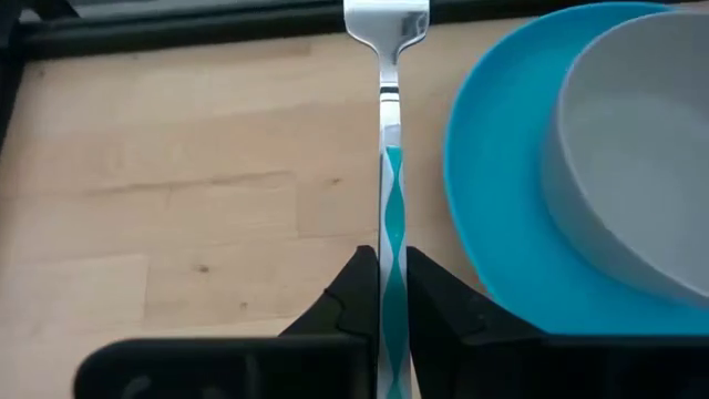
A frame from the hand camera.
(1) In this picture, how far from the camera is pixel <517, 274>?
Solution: ~0.195 m.
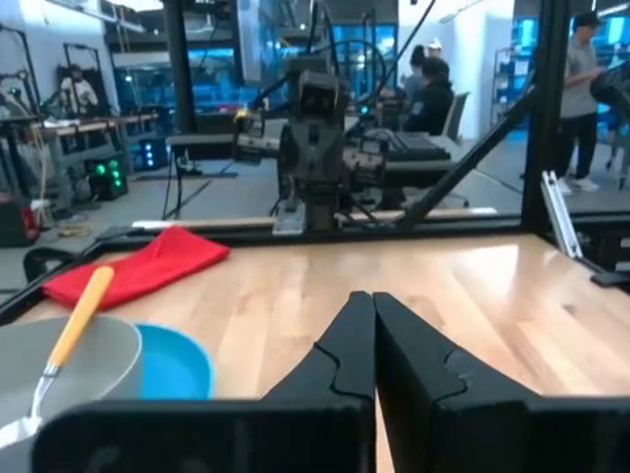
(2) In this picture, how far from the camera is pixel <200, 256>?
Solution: ~0.655 m.
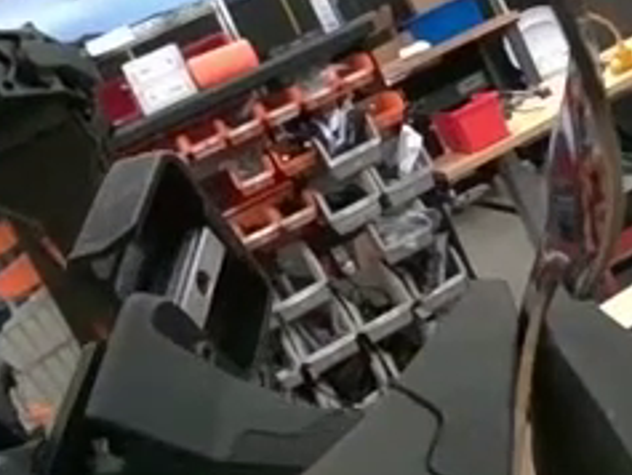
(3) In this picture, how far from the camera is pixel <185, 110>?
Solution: ~2.178 m.
